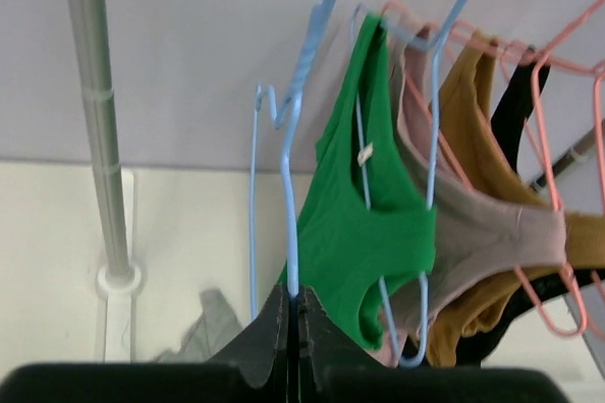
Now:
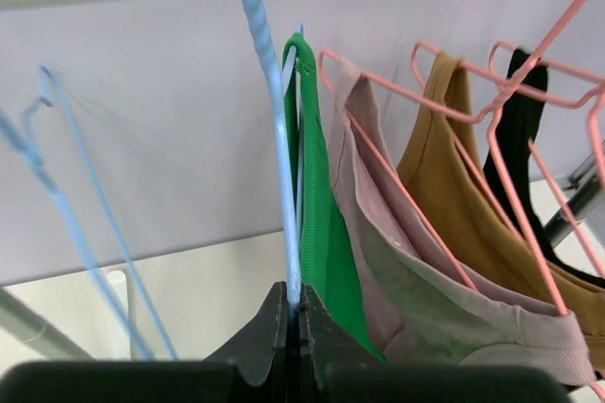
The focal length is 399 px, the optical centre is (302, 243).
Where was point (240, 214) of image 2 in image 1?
[254, 145]
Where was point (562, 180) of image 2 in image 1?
hidden
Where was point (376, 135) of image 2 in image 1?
[419, 83]
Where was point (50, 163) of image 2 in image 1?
[113, 38]
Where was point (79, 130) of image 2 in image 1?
[155, 14]
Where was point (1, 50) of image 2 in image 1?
out of view
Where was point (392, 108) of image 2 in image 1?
hidden
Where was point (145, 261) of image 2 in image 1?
[150, 171]
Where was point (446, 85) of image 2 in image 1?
[478, 56]
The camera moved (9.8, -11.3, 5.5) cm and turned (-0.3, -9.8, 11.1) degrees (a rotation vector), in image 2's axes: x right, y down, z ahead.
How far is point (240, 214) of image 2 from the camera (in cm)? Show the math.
In image 1: (254, 145)
Lens distortion: small
Corrected for the turn = (254, 145) rotated by (0.3, 9.8, -11.1) degrees = (304, 148)
Disparity in y = 148 - 214 = -66 px
Pixels from centre = 148 - 243 = -95 px
Depth = (focal length · move down - pixels from centre · move ahead) / disparity = (399 · (-11.3) - (-95) · 5.5) / (-66) = (-4508.7 - (-522.5)) / (-66) = -3986.2 / (-66) = 60.4 cm
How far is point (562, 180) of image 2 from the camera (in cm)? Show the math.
In image 1: hidden, so can't triangulate
Depth by eye ≈ 77.0 cm
